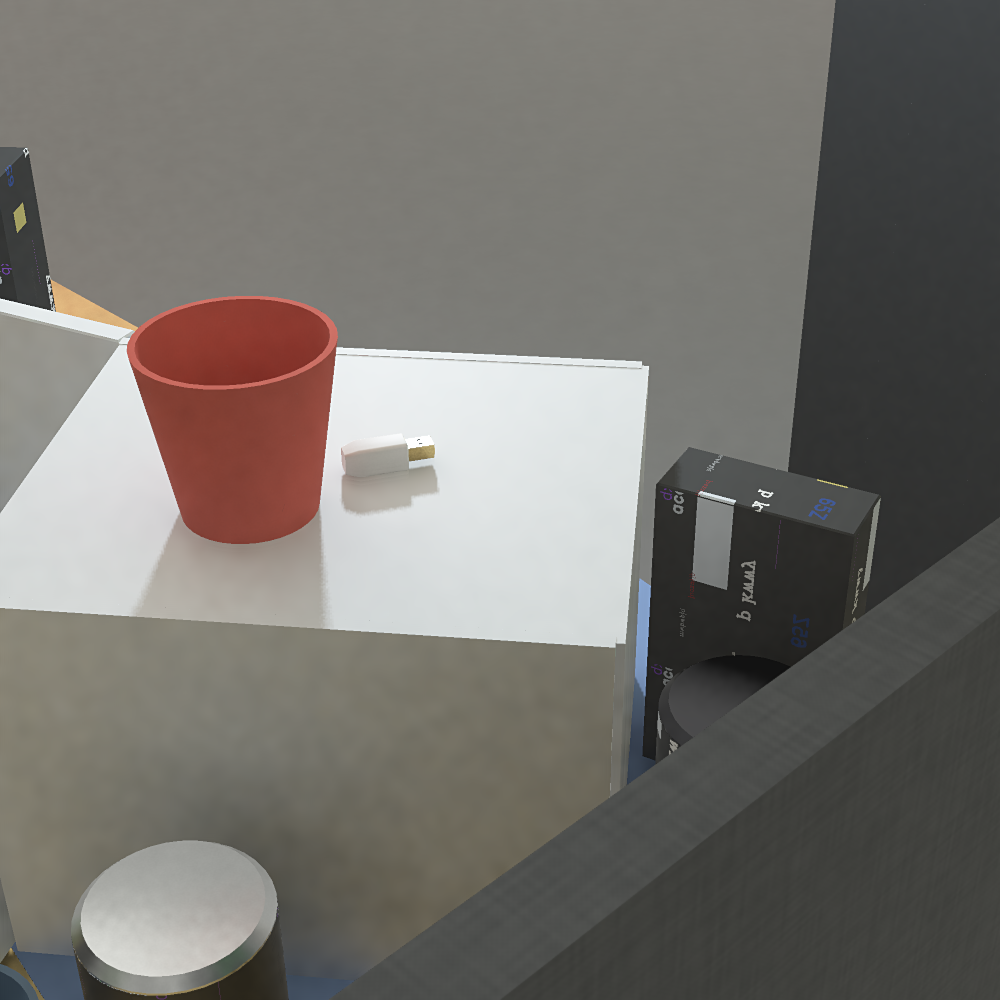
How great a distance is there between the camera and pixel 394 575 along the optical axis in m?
0.620

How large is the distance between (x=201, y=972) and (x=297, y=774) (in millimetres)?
97

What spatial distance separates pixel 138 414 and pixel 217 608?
16.2cm

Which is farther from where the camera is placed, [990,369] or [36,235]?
[990,369]

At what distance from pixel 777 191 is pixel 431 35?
5.249 feet

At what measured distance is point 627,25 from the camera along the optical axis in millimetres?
5065

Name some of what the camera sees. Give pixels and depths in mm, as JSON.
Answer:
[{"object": "plug", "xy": [384, 454], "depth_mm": 678}]

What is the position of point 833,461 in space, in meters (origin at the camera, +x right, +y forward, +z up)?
(0.460, 2.213, 0.053)

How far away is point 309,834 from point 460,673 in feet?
0.355

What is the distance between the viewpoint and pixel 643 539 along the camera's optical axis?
257.9 cm

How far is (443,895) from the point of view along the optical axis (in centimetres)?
65.7

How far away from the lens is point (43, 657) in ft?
2.015

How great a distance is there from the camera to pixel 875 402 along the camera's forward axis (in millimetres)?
2121

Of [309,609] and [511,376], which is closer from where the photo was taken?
[309,609]

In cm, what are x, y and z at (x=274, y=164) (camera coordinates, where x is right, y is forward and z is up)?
(-56.8, 404.0, 84.5)

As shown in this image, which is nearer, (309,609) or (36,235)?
(309,609)

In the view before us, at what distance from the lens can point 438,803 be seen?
0.630m

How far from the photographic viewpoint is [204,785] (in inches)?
25.20
